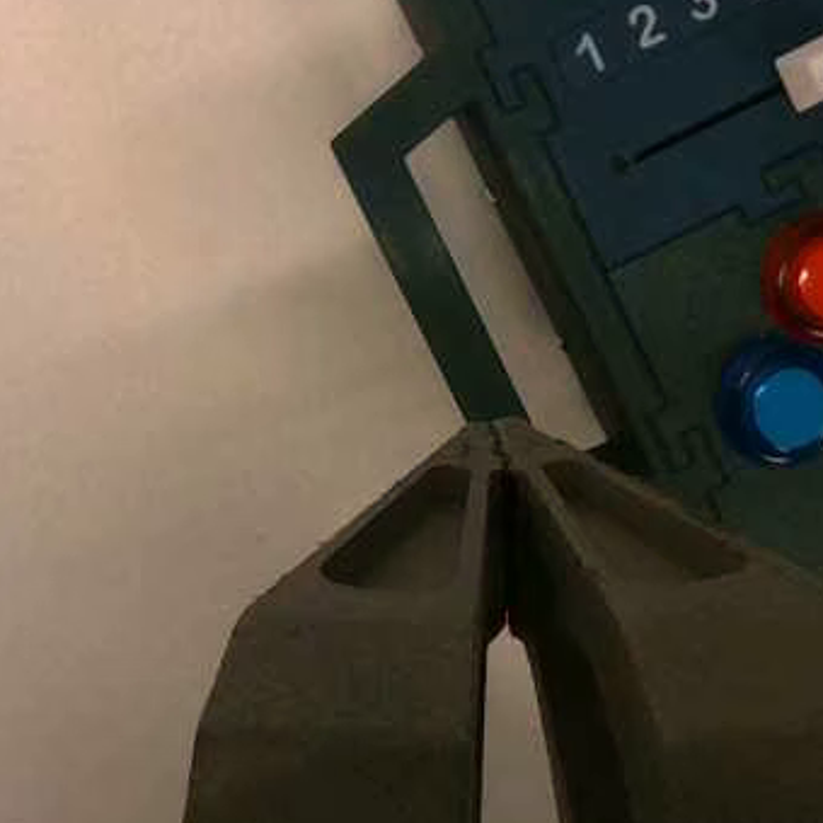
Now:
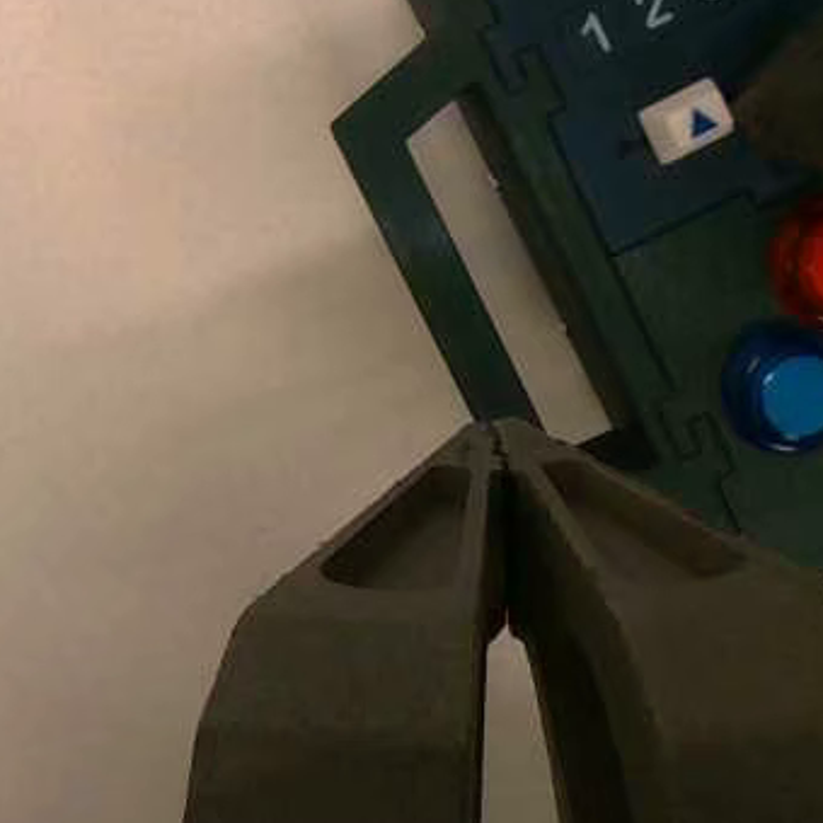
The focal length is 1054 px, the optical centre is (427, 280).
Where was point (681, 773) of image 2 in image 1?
on the gripper
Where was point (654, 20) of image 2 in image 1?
[648, 40]
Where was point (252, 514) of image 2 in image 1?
[252, 525]
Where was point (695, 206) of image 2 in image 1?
[688, 223]
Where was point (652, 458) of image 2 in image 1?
[646, 469]
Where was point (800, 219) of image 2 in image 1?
[790, 234]
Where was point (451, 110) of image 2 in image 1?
[449, 127]
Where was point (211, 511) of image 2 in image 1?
[211, 523]
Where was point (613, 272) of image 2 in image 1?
[608, 286]
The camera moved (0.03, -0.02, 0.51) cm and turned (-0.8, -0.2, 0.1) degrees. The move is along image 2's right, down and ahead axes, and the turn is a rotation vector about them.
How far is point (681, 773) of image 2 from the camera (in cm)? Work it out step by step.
Match in image 1: it moves with the camera, so can't triangulate
Depth ≈ 6.9 cm
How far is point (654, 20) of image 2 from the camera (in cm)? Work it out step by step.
Match in image 1: (648, 40)
Lens distortion: small
Without the rotation = (648, 40) rotated by (0.8, 0.2, -0.1) degrees = (652, 24)
Parallax in y = 24 - 20 = 4 px, too small to triangulate
Depth ≈ 24.8 cm
